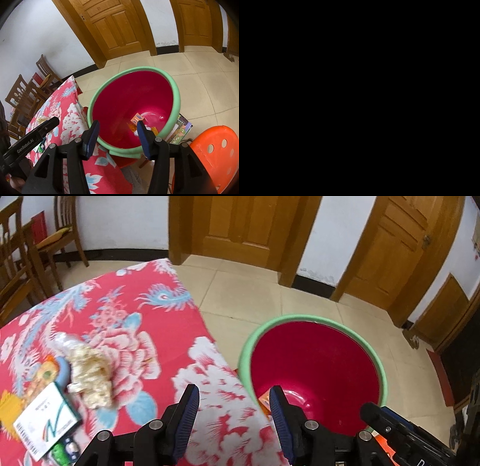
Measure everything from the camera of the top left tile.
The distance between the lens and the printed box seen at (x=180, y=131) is 322 mm.
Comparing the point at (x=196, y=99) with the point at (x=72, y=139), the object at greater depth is the point at (x=196, y=99).
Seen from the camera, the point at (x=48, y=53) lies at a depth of 1231 mm.
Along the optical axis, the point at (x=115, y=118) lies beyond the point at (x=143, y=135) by 274 mm.
